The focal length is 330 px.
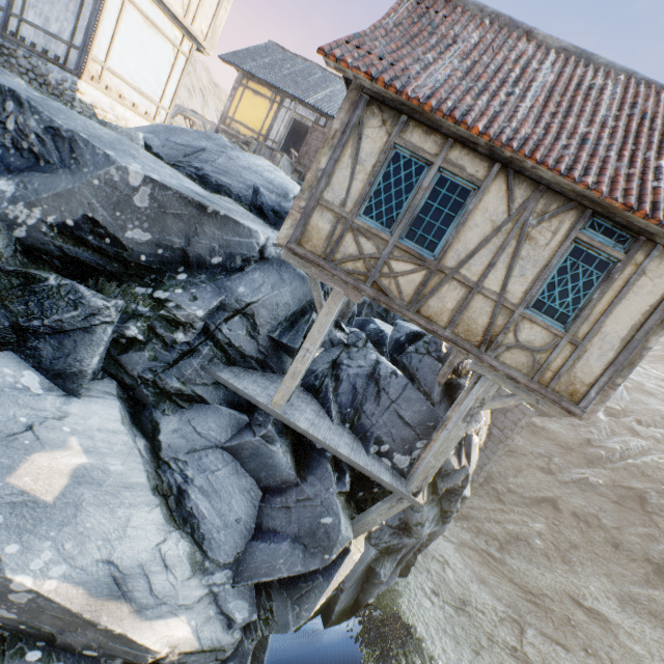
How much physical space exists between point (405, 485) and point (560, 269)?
4983 mm

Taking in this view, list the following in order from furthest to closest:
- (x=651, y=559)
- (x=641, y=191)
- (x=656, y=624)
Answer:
1. (x=651, y=559)
2. (x=656, y=624)
3. (x=641, y=191)

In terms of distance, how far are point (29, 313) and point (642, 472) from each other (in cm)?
3246

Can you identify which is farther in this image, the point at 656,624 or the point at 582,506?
the point at 582,506

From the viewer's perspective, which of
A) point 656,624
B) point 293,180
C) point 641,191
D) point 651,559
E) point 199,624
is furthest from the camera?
point 651,559

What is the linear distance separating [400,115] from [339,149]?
44.7 inches

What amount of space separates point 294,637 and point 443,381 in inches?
349

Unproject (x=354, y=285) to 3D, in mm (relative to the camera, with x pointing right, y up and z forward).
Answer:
(409, 846, 6082)

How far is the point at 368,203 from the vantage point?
19.2 feet

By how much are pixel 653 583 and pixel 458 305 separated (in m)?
21.5

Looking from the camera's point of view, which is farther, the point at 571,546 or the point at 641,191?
the point at 571,546

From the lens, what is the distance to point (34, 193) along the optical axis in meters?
5.10

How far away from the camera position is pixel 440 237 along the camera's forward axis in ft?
18.7

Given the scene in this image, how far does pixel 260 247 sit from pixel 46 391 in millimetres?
4603

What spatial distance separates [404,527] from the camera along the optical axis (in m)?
10.9

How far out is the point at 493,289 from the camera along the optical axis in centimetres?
568

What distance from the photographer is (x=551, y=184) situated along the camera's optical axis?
5.23m

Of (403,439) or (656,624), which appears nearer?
(403,439)

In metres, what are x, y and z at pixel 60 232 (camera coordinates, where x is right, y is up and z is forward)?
(-4.55, 1.66, 5.56)

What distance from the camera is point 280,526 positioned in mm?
6699

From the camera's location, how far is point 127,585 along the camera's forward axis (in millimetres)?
5090

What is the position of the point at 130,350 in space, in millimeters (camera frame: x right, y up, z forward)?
(-3960, -356, 6516)

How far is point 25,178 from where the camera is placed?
505 cm
